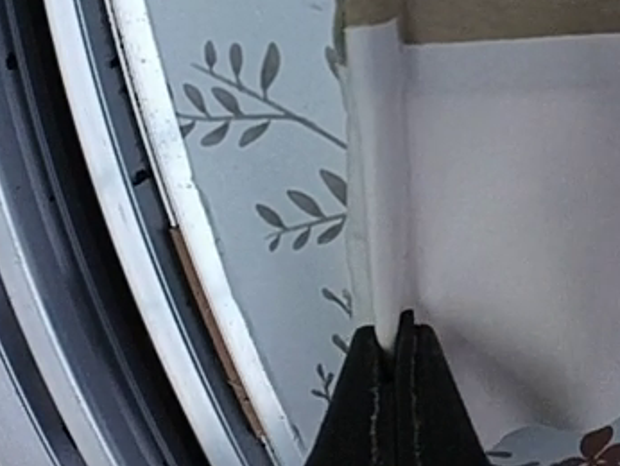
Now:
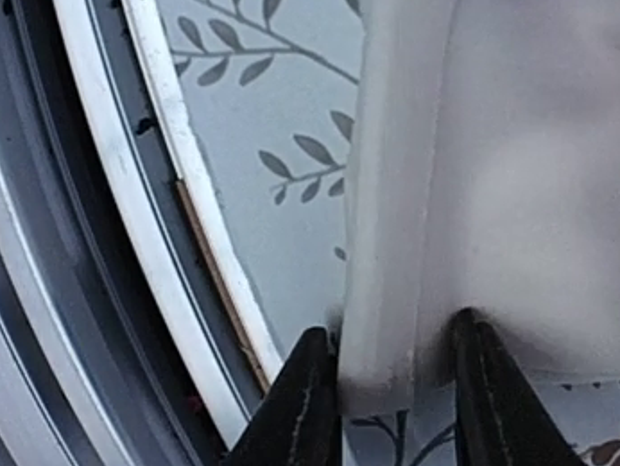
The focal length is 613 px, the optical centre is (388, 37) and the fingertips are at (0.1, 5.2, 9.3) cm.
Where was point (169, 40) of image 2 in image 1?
[175, 104]
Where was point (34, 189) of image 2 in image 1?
[40, 234]
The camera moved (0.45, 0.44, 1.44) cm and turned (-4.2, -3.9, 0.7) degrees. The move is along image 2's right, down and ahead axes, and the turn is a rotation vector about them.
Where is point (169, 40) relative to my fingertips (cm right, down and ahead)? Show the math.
In image 1: (175, 104)
Lens distortion: small
Without the rotation = (175, 104) rotated by (4.2, 3.9, -0.7) degrees = (222, 60)
Shift in x = 222 - 169 = 53 px
Pixels from centre = 222 - 388 = -166 px
Depth = (focal length * move right - pixels from centre * move ahead) / shift = (613 * 0.45 - (-166) * 1.44) / 53 = (275.85 - (-239.04)) / 53 = 514.89 / 53 = 9.7 cm
Right of the camera = (x - centre x) * depth / focal length = (169 - 388) * 9.7 / 613 = -3.5 cm
Down from the camera = (y - centre y) * depth / focal length = (40 - 37) * 9.7 / 613 = 0.0 cm
Offset = (right, down, depth) - fingertips = (-3.5, 0.0, 9.7) - (0.1, 5.2, 9.3) = (-3.6, -5.2, 0.4) cm
If I closed now, would that point be between the fingertips? no
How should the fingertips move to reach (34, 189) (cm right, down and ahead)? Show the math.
In image 1: (40, 234)
Lens distortion: noticeable, but triangulation still works here
Without the rotation = (40, 234) rotated by (4.2, 3.9, -0.7) degrees = (101, 183)
Shift in x = 101 - 34 = 67 px
Pixels from centre = 101 - 388 = -287 px
Depth = (focal length * move right - pixels from centre * move ahead) / shift = (613 * 0.45 - (-287) * 1.44) / 67 = (275.85 - (-413.28)) / 67 = 689.13 / 67 = 10.3 cm
Right of the camera: about -6.9 cm
Down from the camera: about 2.9 cm
Offset = (right, down, depth) - fingertips = (-6.9, 2.9, 10.3) - (0.1, 5.2, 9.3) = (-7.0, -2.3, 1.0) cm
If I closed now, would that point be between the fingertips? no
